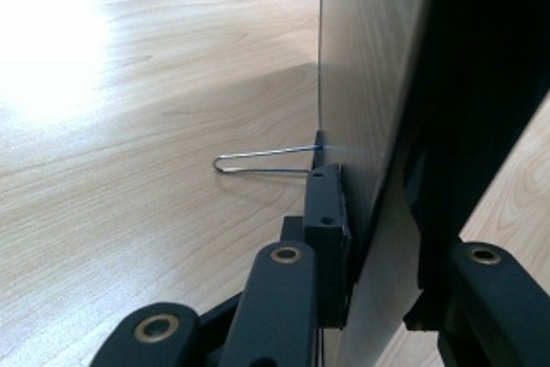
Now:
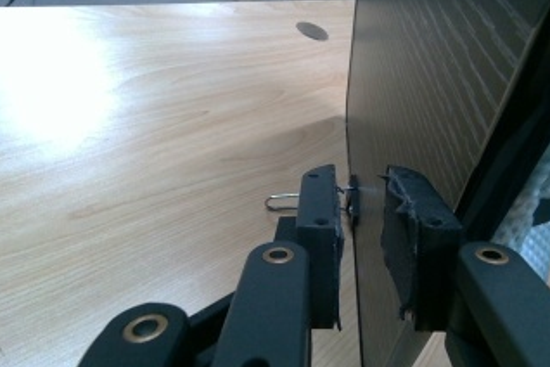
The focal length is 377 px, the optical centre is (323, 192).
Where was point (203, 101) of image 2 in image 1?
[145, 44]
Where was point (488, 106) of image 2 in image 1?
moved
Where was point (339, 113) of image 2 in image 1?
[312, 60]
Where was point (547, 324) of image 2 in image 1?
on the gripper
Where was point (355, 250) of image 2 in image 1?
hidden
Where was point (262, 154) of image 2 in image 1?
[215, 107]
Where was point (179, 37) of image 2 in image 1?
out of view
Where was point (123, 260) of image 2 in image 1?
[27, 237]
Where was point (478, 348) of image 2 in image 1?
on the gripper
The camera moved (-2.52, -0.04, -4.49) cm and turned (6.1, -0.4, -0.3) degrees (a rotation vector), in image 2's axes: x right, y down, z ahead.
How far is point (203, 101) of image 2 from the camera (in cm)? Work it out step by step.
Match in image 1: (145, 44)
Lens distortion: small
With the camera's turn undone = (145, 44) rotated by (-6.1, 0.4, 0.3) degrees = (155, 88)
Parallax in x = 155 - 203 = -48 px
Pixels from centre = 155 - 323 = -168 px
Depth = (focal length * move right - pixels from centre * move ahead) / parallax = (377 * (-2.52) - (-168) * (-4.49)) / (-48) = (-950.04 - 754.32) / (-48) = -1704.36 / (-48) = 35.5 cm
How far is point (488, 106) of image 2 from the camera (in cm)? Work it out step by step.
Match in image 1: it moved, so can't triangulate
Depth ~ 7.4 cm
